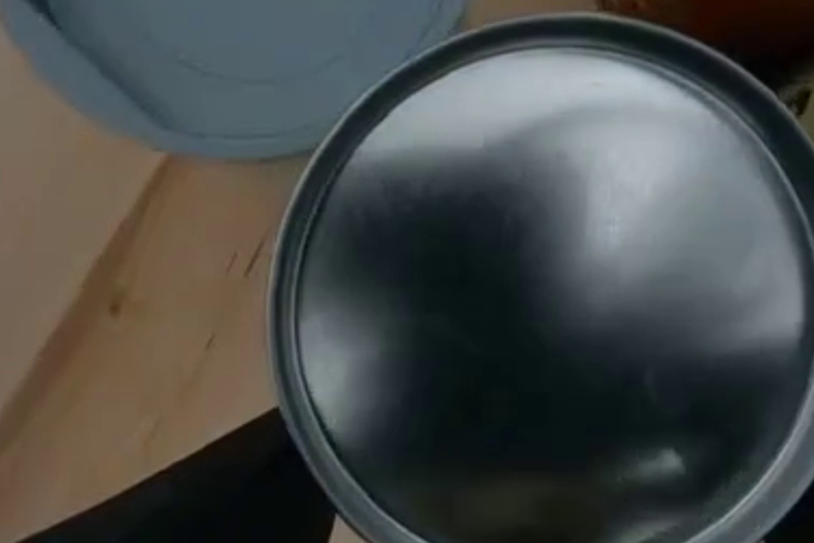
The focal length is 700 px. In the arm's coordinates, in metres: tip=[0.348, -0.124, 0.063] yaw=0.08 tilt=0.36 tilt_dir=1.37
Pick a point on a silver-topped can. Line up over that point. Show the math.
Silver-topped can: at (568, 308)
Going straight down, the gripper lands at: (551, 425)
Gap right in the image ≈ -0.004 m
Gap up in the image ≈ 0.018 m
Image right, in the arm's axes = (cos(yaw), sin(yaw)) = (cos(0.08), sin(0.08)) = (0.997, 0.080)
Image up, in the arm's axes = (-sin(yaw), cos(yaw)) = (-0.080, 0.997)
Move = gap right × image right + gap up × image up = -0.004 × (0.997, 0.080) + 0.018 × (-0.080, 0.997) = (-0.005, 0.018) m
Target = tip + move = (0.348, -0.124) + (-0.005, 0.018) = (0.343, -0.106) m
Distance to move = √((-0.005)² + 0.018²) = 0.019 m
Lined up before the move (within 0.02 m)? 0.019 < 0.02, so yes
